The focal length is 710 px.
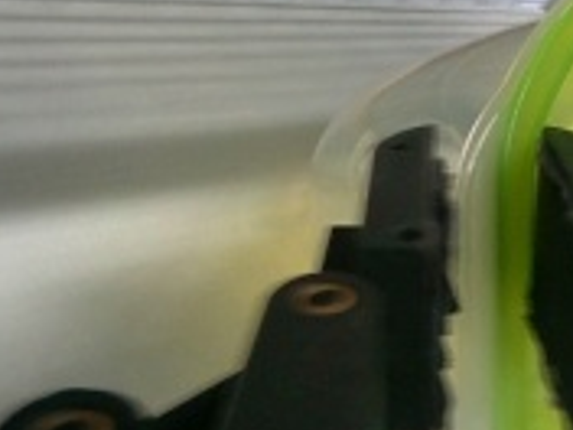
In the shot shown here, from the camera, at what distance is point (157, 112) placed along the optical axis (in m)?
0.194

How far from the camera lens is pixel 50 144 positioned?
175mm

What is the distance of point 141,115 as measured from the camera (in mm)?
192

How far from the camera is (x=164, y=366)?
0.500 feet

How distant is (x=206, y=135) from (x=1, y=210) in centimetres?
5.5

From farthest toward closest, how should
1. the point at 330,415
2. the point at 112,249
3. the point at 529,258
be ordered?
the point at 112,249 > the point at 529,258 > the point at 330,415

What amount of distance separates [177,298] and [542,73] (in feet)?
0.309

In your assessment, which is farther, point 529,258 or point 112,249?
point 112,249

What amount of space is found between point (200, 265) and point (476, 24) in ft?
0.613

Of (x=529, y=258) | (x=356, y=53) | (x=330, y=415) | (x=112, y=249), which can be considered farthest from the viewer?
(x=356, y=53)

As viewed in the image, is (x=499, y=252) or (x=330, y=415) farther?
(x=499, y=252)

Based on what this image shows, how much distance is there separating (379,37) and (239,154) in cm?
9.4

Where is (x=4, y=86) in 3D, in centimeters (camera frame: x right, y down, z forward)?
(-6.5, -3.1, 18.1)

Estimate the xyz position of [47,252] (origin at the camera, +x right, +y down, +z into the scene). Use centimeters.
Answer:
(-4.8, 0.7, 15.9)

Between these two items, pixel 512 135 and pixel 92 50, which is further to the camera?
pixel 92 50

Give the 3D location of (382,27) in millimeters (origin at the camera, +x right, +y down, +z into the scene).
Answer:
(37, -71, 264)

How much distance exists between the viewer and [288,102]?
0.710 feet

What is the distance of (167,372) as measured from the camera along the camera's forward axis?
0.152 meters

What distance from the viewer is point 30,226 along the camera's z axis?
0.161 m

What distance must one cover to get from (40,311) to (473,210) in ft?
0.296

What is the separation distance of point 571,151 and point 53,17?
15.5 cm

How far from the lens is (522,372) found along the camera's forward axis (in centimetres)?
10.8

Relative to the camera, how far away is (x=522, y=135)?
10.4 centimetres
